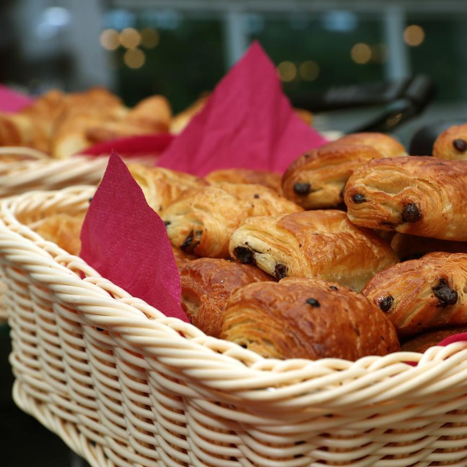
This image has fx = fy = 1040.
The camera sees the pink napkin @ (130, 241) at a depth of 516 mm.
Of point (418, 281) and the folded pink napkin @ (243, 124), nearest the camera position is point (418, 281).
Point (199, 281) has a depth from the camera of 517 mm.
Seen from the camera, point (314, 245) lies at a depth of 514 mm.
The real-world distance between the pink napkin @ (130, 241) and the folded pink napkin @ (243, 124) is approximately 266 mm.
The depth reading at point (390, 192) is 523 mm.
